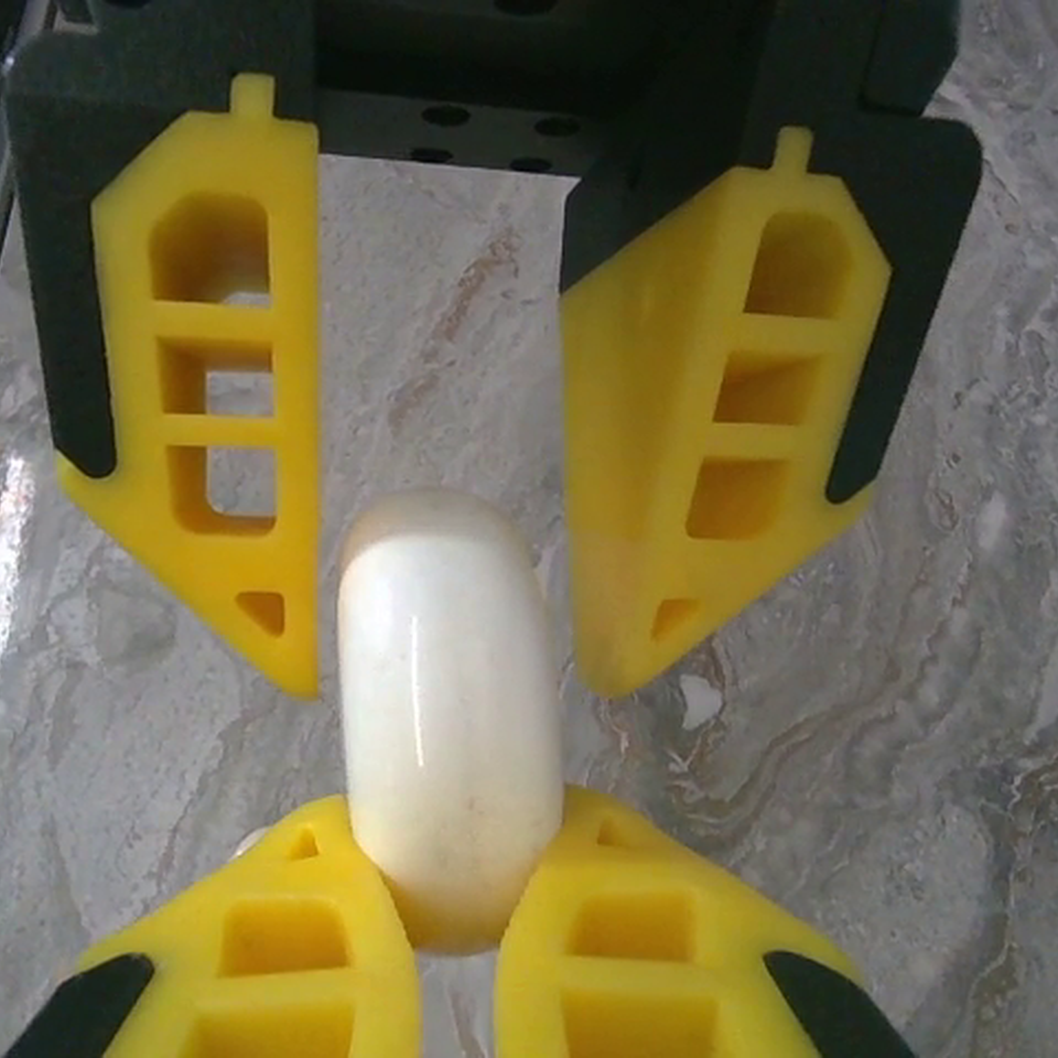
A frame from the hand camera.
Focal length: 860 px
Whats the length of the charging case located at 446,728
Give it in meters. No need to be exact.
It's about 0.04 m long.
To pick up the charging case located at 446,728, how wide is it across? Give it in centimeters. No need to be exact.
I'd put it at 2 cm.
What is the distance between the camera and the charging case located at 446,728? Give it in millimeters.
Its depth is about 72 mm.
